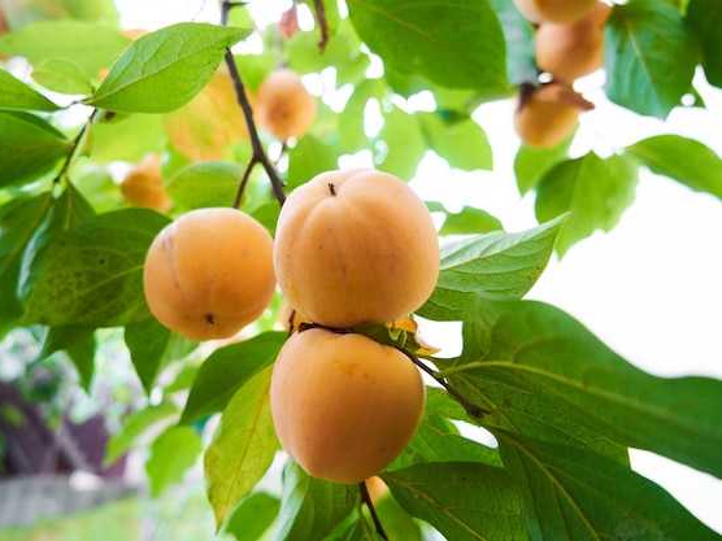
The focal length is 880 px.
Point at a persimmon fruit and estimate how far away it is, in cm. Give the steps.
Pixel: (355, 248)
Edges: (275, 241), (439, 256)
Size in the image = sqrt((439 - 275)**2 + (256 - 241)**2) = 165 px
Actual size ~ 6.1 cm
Distance = focal length * actual size / size in the image = 880 * 6.1 / 165 = 32.5 cm
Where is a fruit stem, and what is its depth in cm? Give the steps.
Pixel: (447, 387)
Edges: (398, 348), (482, 417)
Size in the image = sqrt((482 - 398)**2 + (417 - 348)**2) = 109 px
Actual size ~ 4.3 cm
Distance = focal length * actual size / size in the image = 880 * 4.3 / 109 = 34.7 cm
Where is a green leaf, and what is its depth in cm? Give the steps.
Pixel: (165, 68)
Edges: (94, 105), (249, 30)
Size in the image = sqrt((249 - 94)**2 + (105 - 30)**2) = 172 px
Actual size ~ 7.3 cm
Distance = focal length * actual size / size in the image = 880 * 7.3 / 172 = 37.3 cm
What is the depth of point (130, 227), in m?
0.445
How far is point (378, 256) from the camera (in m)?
0.320
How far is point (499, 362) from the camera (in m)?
0.317
